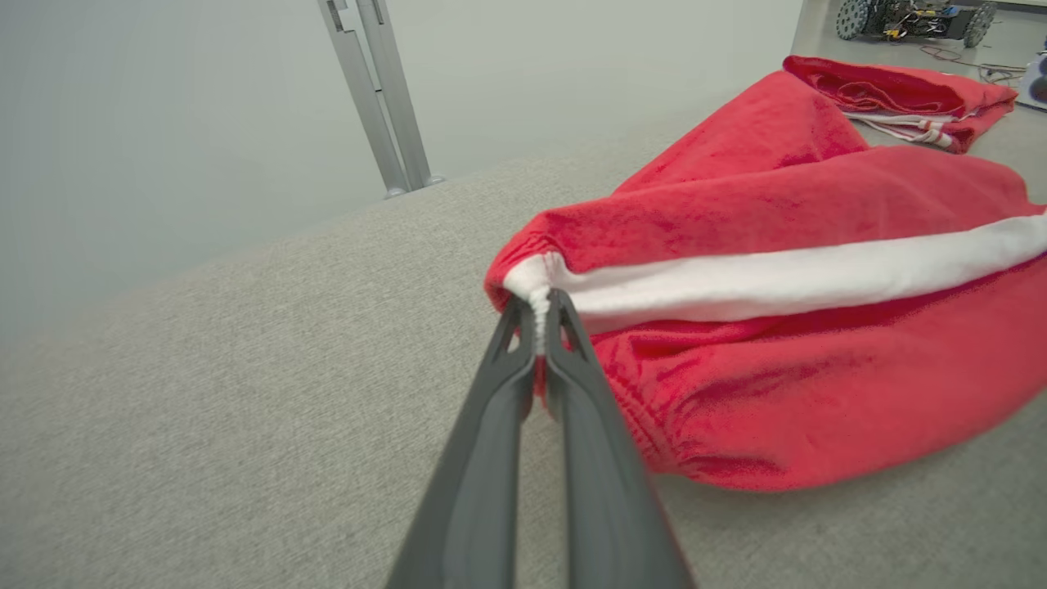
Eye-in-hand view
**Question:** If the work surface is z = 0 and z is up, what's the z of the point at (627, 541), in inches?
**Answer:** 3.6

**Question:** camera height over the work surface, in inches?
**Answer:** 5.9

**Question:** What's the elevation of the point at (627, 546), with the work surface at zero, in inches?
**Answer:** 3.6

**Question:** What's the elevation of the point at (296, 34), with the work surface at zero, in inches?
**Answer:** 4.2

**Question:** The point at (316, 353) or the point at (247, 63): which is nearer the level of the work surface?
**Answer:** point at (316, 353)

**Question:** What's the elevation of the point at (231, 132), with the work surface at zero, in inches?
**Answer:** 0.6

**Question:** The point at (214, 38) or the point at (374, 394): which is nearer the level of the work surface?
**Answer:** point at (374, 394)

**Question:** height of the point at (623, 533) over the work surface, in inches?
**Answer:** 3.6

